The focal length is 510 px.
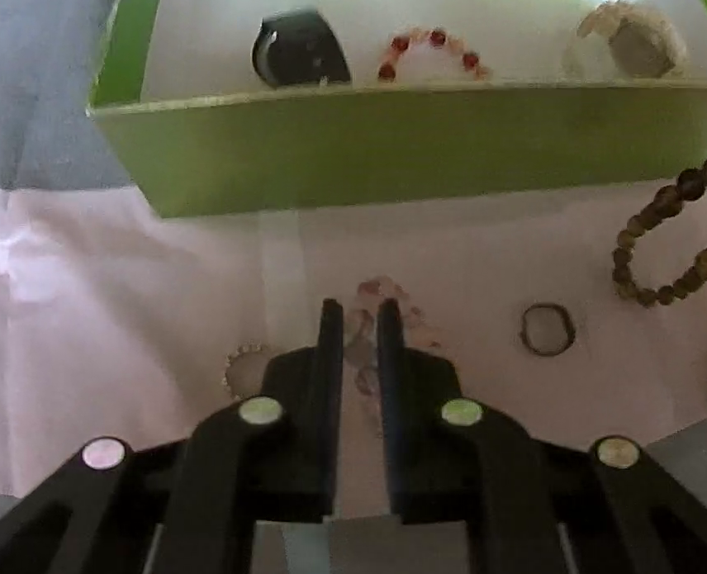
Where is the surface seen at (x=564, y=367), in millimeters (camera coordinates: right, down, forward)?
(77, 32, 176)

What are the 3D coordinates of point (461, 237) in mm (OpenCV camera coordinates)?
(41, -18, 189)

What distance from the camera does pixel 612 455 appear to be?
0.07 meters

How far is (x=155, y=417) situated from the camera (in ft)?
0.55

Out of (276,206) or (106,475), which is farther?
(276,206)

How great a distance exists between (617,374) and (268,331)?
0.431ft

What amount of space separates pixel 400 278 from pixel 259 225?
0.06 meters

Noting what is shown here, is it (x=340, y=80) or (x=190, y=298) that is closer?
(x=340, y=80)

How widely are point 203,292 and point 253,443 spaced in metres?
0.11

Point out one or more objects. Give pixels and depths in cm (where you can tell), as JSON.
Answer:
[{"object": "green box", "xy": [439, 156], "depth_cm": 16.1}, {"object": "black watch", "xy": [299, 53], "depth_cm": 14.6}, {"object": "dark brown bead bracelet", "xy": [671, 239]}, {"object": "small ring", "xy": [547, 329]}, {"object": "little beaded ring", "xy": [245, 362]}, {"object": "white watch", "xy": [625, 49], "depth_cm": 20.2}]

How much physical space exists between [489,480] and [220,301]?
5.10 inches

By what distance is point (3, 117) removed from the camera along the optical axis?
0.649ft

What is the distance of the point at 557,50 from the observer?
219 mm

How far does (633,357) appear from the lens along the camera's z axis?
0.581 ft

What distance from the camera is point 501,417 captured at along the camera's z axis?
0.275 ft

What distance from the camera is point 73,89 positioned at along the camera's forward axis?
20.3 centimetres

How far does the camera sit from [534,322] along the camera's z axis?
0.593ft

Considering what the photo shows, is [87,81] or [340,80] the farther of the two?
[87,81]
